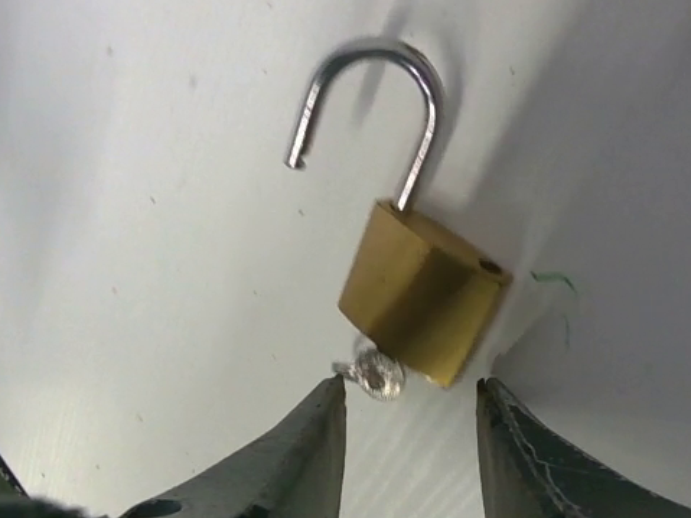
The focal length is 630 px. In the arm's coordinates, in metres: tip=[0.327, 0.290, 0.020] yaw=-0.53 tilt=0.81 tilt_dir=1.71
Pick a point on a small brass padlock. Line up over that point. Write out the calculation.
Small brass padlock: at (426, 287)
Where the gripper would land: (416, 386)
Offset right in the picture ≈ 0.004 m
Offset up in the picture ≈ 0.025 m
Picture right, in the arm's axes = (cos(yaw), sin(yaw)) = (cos(-0.53), sin(-0.53)) = (0.863, -0.506)
Picture up, in the arm's axes = (-sin(yaw), cos(yaw)) = (0.506, 0.863)
Move = offset right × picture right + offset up × picture up = 0.004 × (0.863, -0.506) + 0.025 × (0.506, 0.863) = (0.016, 0.020) m
Goal = tip + move = (0.327, 0.290) + (0.016, 0.020) = (0.343, 0.310) m
Length of the move = √(0.016² + 0.020²) = 0.026 m
Lined up to begin with (within 0.02 m)? 0.026 ≥ 0.02, so no
